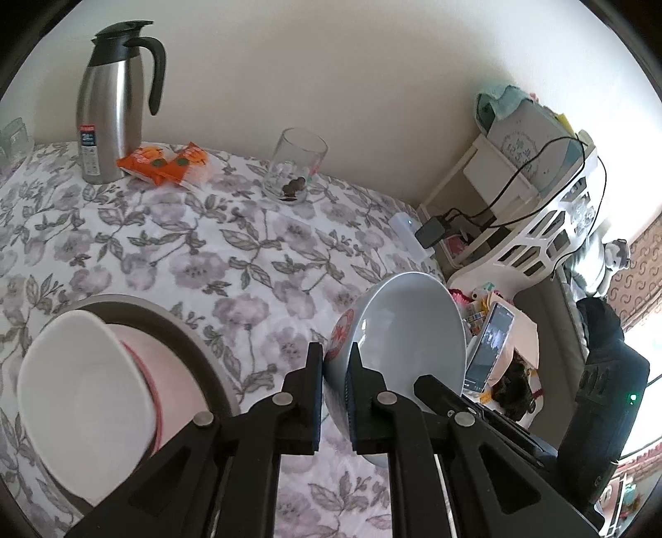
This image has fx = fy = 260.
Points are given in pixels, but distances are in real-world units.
Measured point to point, the spot at pixel [279, 128] and the spot at pixel [417, 79] are 31.3 cm apart.
From the look of it, the spot at pixel [279, 128] is 44.8 cm from the camera.
The camera is separated from the spot at pixel [401, 430] by 6.2 cm.
The camera is separated from the spot at pixel [255, 317] by 30.0 cm.
